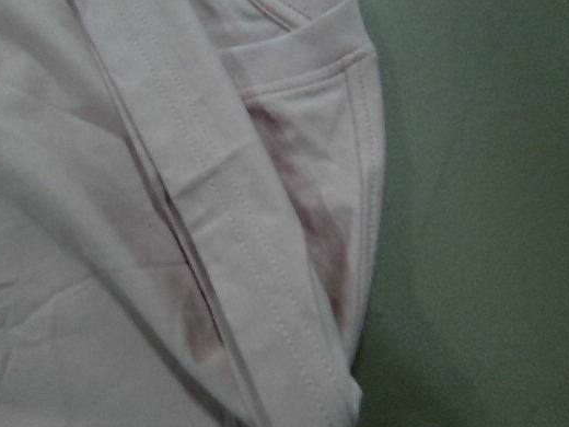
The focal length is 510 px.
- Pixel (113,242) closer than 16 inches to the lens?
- Yes.
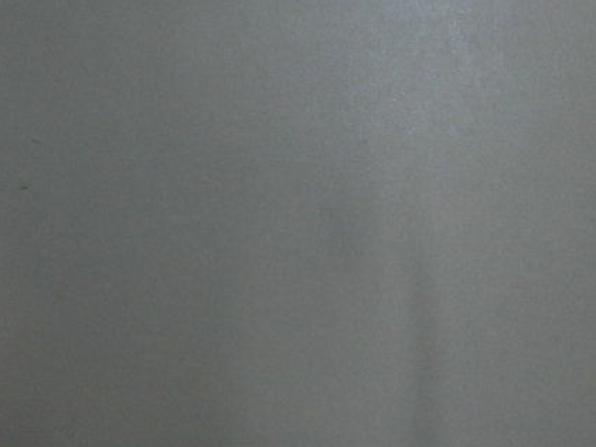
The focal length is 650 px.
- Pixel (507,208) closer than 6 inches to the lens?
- No.
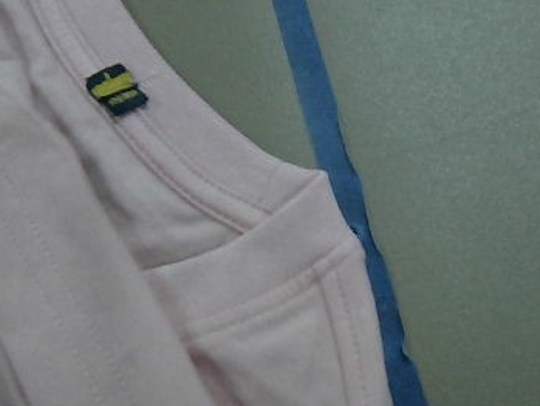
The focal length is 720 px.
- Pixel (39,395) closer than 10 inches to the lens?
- Yes.
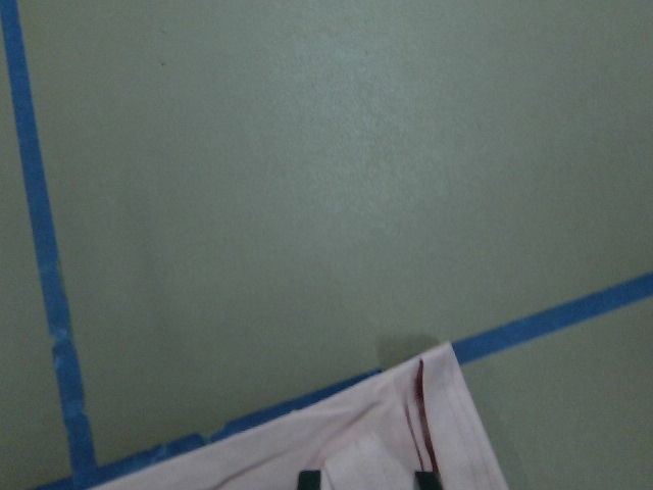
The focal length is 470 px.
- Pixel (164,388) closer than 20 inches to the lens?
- Yes.
